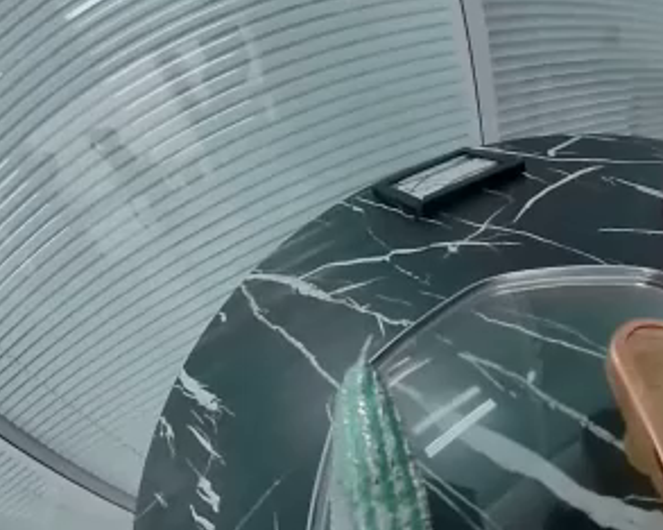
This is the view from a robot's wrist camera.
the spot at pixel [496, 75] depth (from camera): 21 inches.
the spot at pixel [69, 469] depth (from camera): 24 inches.
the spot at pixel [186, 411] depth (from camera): 10 inches.
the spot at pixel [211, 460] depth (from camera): 8 inches.
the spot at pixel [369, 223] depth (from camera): 15 inches.
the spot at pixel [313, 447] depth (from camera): 7 inches.
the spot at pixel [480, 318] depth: 8 inches.
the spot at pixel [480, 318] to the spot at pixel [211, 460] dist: 8 inches.
